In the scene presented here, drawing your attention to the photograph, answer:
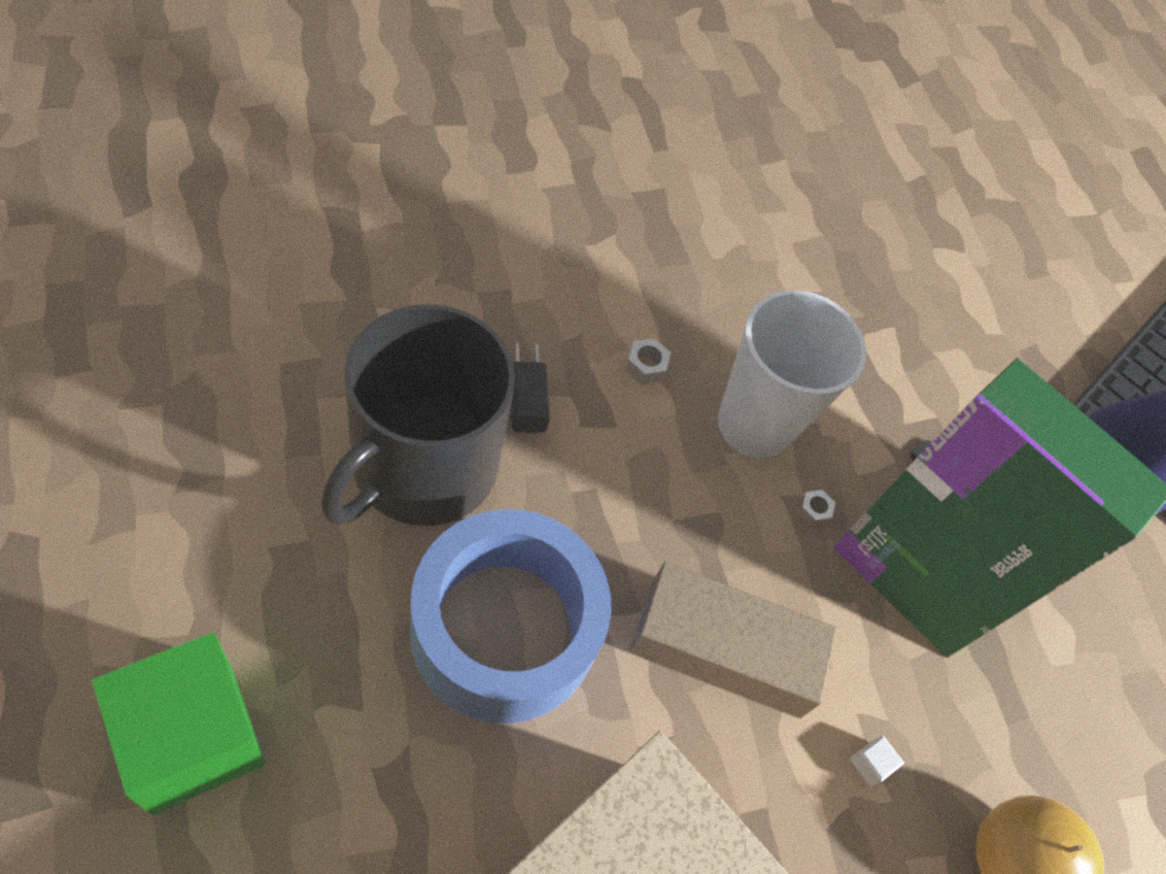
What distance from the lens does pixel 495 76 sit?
786 mm

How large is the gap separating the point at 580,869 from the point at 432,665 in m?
0.127

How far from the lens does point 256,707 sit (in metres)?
0.529

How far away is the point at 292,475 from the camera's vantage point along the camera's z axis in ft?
1.955

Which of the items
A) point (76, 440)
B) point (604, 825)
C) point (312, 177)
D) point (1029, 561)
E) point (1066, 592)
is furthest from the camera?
point (312, 177)

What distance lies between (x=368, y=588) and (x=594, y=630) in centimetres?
13.4

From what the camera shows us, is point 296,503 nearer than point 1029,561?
No

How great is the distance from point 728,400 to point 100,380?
0.380 meters

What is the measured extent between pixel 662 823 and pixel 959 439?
0.232 metres

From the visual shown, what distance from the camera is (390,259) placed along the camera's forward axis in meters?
0.684

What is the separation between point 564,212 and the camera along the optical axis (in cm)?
72.9

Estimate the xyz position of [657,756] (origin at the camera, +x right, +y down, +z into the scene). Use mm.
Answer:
(34, 147, 468)

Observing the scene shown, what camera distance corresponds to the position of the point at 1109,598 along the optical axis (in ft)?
2.110

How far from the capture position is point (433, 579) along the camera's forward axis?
1.732 ft

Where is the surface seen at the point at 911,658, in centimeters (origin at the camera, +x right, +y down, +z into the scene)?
(19.5, 13.2, 60.1)

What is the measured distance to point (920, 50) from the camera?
0.885m

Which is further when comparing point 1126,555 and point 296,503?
point 1126,555
